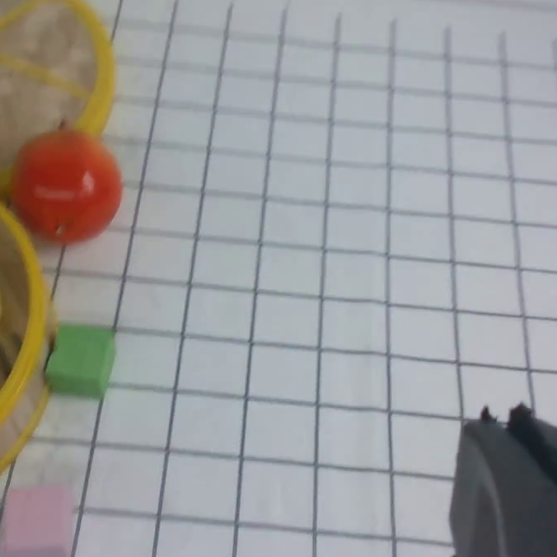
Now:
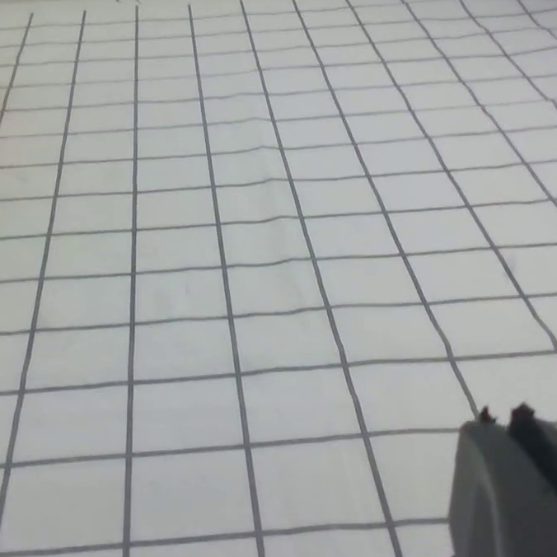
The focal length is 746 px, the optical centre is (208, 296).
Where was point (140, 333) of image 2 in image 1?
[242, 537]
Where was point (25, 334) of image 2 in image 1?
[153, 519]
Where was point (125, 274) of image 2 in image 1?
[234, 458]
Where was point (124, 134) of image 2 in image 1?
[251, 251]
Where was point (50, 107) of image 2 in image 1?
[185, 189]
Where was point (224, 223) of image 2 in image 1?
[329, 409]
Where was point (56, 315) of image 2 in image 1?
[178, 501]
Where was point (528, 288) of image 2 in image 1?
out of view
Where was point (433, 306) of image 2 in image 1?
hidden
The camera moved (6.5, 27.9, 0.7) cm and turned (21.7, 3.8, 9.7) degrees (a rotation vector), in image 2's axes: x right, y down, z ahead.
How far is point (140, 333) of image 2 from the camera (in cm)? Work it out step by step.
In image 1: (242, 537)
Lens distortion: small
Without the rotation = (242, 537) rotated by (-21.7, -3.8, -9.7) degrees = (271, 902)
Disparity in y = 902 - 333 = 569 px
Pixels from centre = 902 - 296 = 606 px
Depth = (focal length * move down - pixels from centre * move ahead) / disparity = (746 * 27.9 - 606 * 0.7) / 569 = (20813.4 - 424.2) / 569 = 20389.2 / 569 = 35.8 cm
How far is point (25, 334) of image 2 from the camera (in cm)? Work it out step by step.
In image 1: (153, 519)
Lens distortion: small
Without the rotation = (153, 519) rotated by (-21.7, -3.8, -9.7) degrees = (160, 901)
Disparity in y = 901 - 334 = 567 px
Pixels from centre = 901 - 296 = 605 px
Depth = (focal length * move down - pixels from centre * move ahead) / disparity = (746 * 27.9 - 605 * 0.7) / 567 = (20813.4 - 423.5) / 567 = 20389.9 / 567 = 36.0 cm
